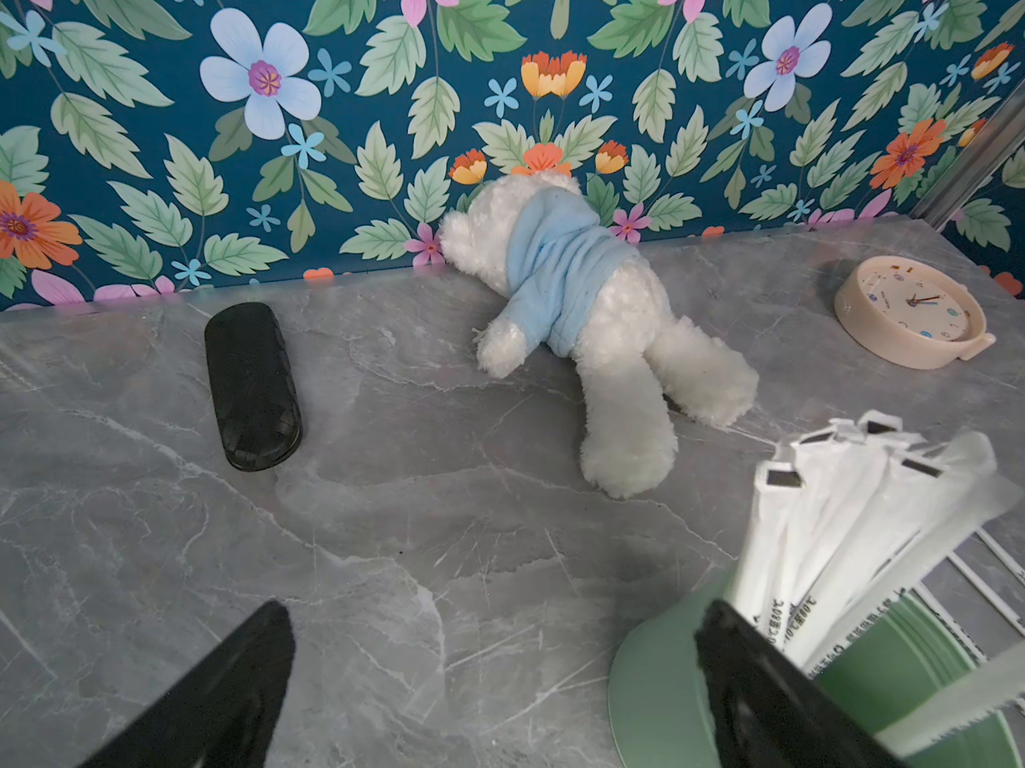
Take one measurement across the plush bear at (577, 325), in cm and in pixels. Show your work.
Physical span ≈ 25.6 cm
Opposite edges: (468, 208), (672, 426)
Apparent span = √((672 - 468)² + (426 - 208)²) = 299 px
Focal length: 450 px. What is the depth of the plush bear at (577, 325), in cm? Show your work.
Depth = focal length × physical span / apparent span = 450 × 25.6 / 299 = 38.5 cm
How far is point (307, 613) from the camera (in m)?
0.307
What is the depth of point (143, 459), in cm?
36.3
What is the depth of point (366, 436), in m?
0.386
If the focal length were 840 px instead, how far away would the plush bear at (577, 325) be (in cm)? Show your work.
Depth = focal length × physical span / apparent span = 840 × 25.6 / 299 = 71.9 cm
